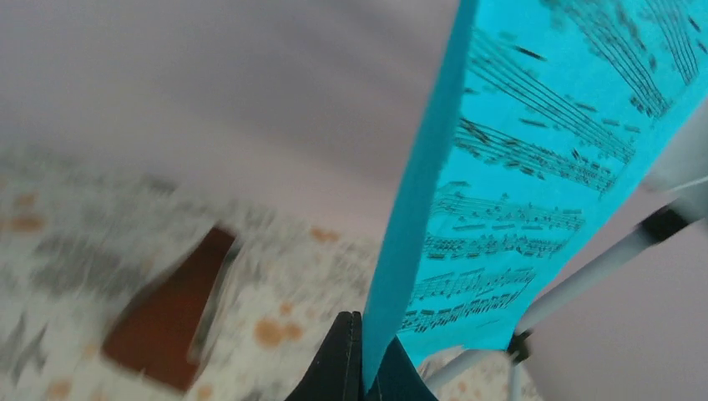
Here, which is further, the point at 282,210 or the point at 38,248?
the point at 282,210

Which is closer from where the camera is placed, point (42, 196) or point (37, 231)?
point (37, 231)

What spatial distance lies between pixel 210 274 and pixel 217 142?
316 mm

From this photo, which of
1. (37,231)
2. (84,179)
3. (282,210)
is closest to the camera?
(37,231)

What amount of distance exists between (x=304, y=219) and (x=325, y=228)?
51 mm

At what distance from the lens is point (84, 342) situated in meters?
0.39

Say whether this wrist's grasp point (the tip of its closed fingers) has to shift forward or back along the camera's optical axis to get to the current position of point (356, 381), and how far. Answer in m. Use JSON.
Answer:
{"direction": "back", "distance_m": 0.029}

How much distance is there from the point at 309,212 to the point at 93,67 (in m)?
0.43

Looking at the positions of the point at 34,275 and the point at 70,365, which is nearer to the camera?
the point at 70,365

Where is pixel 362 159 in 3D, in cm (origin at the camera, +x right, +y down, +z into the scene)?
(1.4, -7.5, 68.7)

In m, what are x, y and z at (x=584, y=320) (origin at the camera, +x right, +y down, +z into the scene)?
(0.517, 0.273, 0.809)

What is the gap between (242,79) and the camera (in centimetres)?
52.5

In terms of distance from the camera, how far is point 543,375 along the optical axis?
33.11 inches

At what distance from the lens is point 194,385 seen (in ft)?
1.36

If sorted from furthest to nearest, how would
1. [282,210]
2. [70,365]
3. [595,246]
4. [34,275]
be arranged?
1. [595,246]
2. [282,210]
3. [34,275]
4. [70,365]

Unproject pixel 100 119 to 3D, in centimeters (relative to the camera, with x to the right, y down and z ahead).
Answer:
(-36.6, -11.4, 51.4)

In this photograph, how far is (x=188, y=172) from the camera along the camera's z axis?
2.002 ft

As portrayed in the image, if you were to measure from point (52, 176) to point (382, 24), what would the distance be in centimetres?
51.3

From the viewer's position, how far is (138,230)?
518mm

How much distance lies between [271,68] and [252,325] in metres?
0.37

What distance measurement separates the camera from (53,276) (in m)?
0.41

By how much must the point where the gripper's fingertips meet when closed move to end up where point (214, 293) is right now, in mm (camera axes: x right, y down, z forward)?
(-136, 55, 246)

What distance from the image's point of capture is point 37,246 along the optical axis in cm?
42.6

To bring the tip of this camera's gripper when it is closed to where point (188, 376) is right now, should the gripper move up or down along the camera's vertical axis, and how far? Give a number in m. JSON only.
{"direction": "down", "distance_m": 0.156}

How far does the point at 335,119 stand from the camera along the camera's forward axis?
0.61 m

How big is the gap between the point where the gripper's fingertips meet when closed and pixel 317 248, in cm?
63.1

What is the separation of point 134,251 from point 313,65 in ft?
1.20
